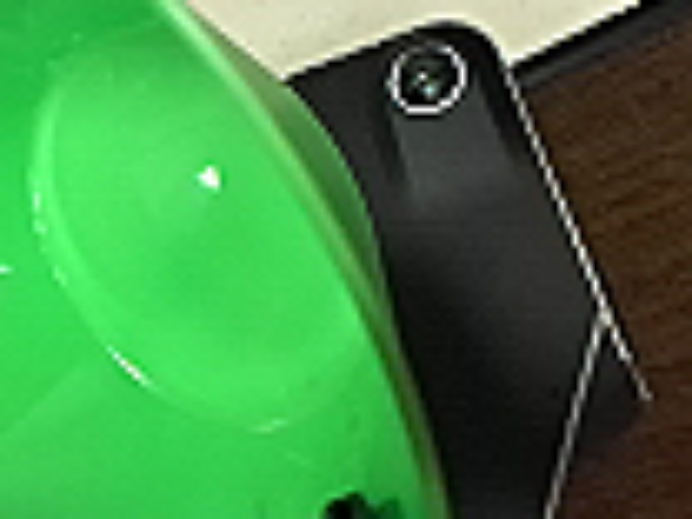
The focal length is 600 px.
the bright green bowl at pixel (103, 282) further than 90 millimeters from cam Yes
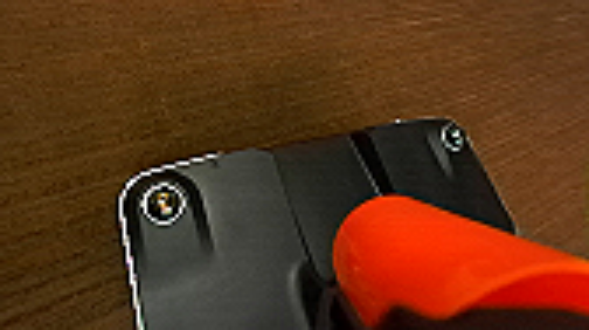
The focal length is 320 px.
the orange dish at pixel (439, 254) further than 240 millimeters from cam No
